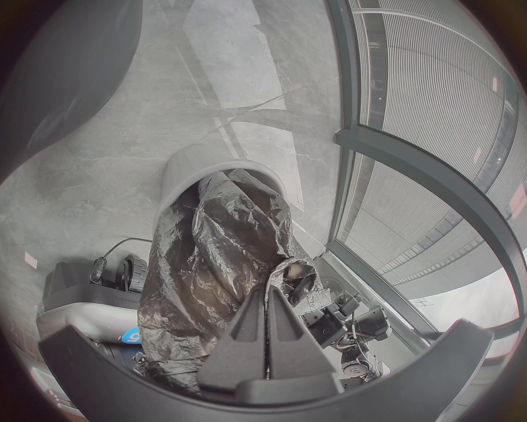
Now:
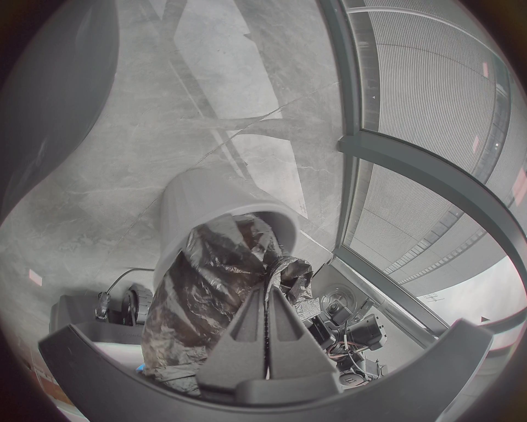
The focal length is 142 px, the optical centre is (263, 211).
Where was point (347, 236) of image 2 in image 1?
[341, 232]
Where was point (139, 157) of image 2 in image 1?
[148, 129]
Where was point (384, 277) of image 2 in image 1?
[374, 274]
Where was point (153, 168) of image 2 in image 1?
[160, 140]
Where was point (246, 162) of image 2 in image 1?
[243, 143]
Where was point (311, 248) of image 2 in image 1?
[303, 239]
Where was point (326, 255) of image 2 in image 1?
[319, 248]
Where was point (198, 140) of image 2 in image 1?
[202, 119]
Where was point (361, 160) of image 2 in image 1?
[358, 154]
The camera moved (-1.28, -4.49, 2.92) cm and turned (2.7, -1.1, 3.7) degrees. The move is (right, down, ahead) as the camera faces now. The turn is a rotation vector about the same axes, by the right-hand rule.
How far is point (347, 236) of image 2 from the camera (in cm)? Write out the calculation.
Match in image 1: (341, 232)
Lens distortion: too large to triangulate
Depth ~ 143.1 cm
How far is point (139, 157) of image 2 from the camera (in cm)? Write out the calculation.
Match in image 1: (148, 129)
Lens distortion: too large to triangulate
Depth ~ 22.1 cm
